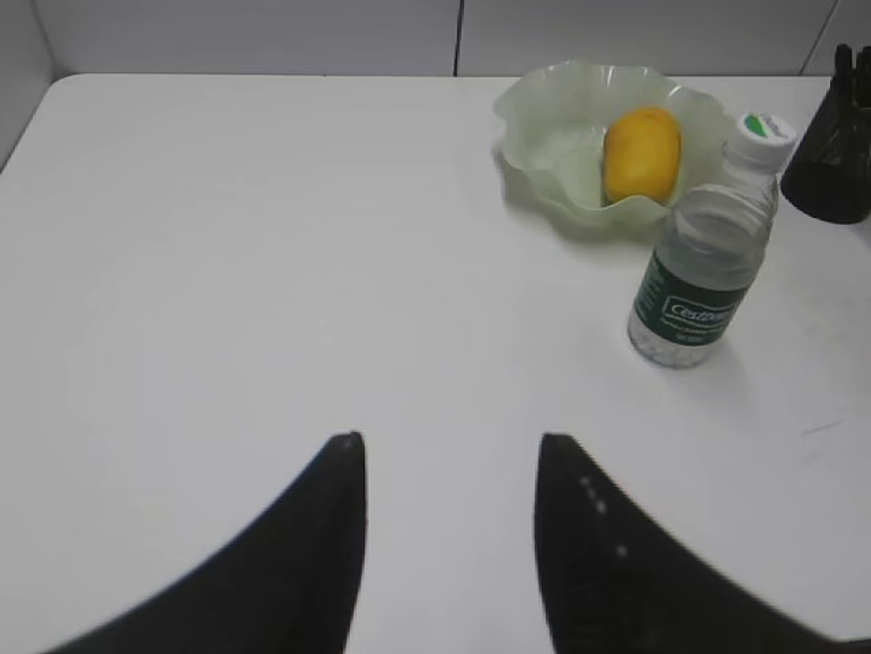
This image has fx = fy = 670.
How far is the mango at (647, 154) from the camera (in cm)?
52.7
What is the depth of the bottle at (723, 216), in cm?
41.4
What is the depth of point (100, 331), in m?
0.438
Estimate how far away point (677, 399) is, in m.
0.430
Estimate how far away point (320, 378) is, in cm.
42.4
